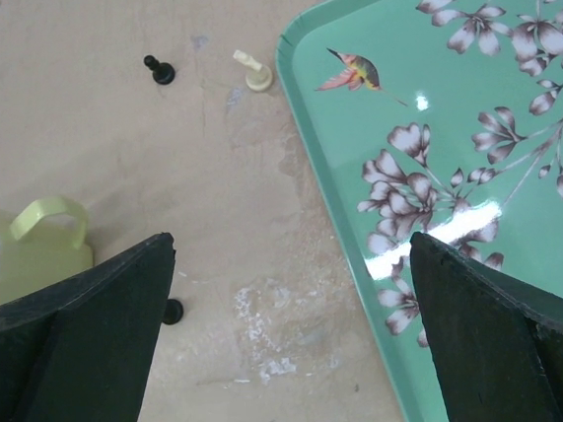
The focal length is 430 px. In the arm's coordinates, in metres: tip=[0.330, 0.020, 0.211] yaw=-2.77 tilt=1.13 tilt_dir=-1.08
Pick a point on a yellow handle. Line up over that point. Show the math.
Yellow handle: pixel (50, 205)
Spot straight below the gripper: (351, 298)
Gap right in the picture ≈ -0.190 m
Gap up in the picture ≈ 0.058 m
Picture right, in the arm's axes = (cos(yaw), sin(yaw)) = (cos(-2.77), sin(-2.77)) = (-0.932, -0.363)
Picture up, in the arm's axes = (-sin(yaw), cos(yaw)) = (0.363, -0.932)
Move = gap right * picture right + gap up * picture up = -0.190 * (-0.932, -0.363) + 0.058 * (0.363, -0.932) = (0.198, 0.015) m
New position = tip + move = (0.330, 0.020) + (0.198, 0.015) = (0.528, 0.035) m
Length of the move = sqrt(0.198^2 + 0.015^2) = 0.199 m
Lined up to begin with (within 0.02 m)? 0.199 >= 0.02, so no
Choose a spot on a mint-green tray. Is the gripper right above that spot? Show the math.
Mint-green tray: pixel (489, 148)
Spot straight below the gripper: (351, 298)
Gap right in the picture ≈ 0.109 m
Gap up in the picture ≈ 0.108 m
Picture right, in the arm's axes = (cos(yaw), sin(yaw)) = (cos(-2.77), sin(-2.77)) = (-0.932, -0.363)
Picture up, in the arm's axes = (-sin(yaw), cos(yaw)) = (0.363, -0.932)
Move = gap right * picture right + gap up * picture up = 0.109 * (-0.932, -0.363) + 0.108 * (0.363, -0.932) = (-0.062, -0.140) m
New position = tip + move = (0.330, 0.020) + (-0.062, -0.140) = (0.268, -0.120) m
Length of the move = sqrt((-0.062)^2 + (-0.140)^2) = 0.153 m
Lined up (within 0.02 m)? 0.153 >= 0.02, so no
